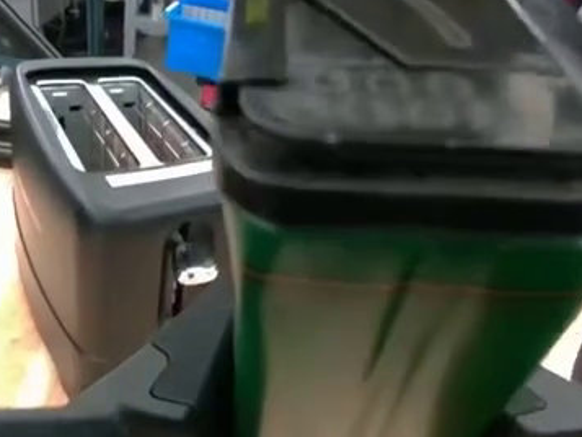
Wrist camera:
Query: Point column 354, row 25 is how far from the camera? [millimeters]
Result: 50
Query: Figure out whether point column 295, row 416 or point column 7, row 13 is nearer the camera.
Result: point column 295, row 416
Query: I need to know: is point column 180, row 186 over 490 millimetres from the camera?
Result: Nope
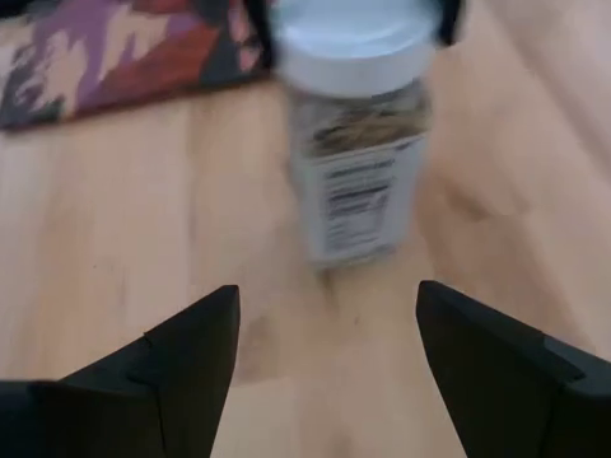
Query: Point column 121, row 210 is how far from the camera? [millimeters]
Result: 234
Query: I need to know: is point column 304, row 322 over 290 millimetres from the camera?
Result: Nope
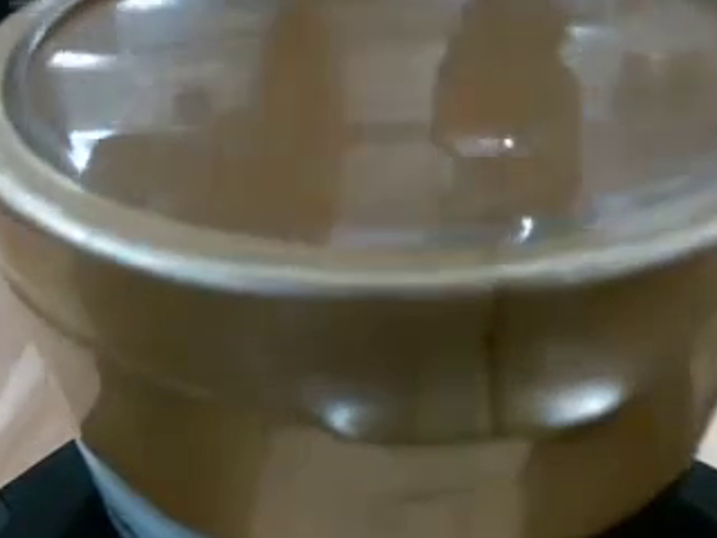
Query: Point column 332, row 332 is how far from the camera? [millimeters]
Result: 45
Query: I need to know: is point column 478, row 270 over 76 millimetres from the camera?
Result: Nope
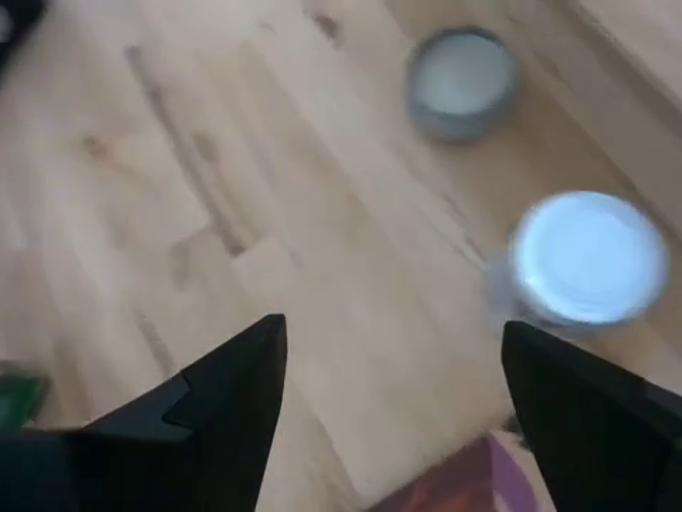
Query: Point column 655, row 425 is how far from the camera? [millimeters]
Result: 59
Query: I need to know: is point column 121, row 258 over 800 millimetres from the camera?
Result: Nope
